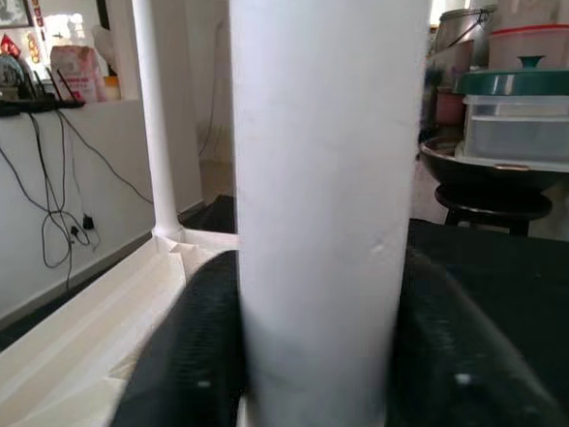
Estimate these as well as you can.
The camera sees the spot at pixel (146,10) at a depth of 48.2cm.
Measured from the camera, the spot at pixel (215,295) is 6.8cm away.
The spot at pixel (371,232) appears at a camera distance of 6.2cm.
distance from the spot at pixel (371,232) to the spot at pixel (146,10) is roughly 52.5cm
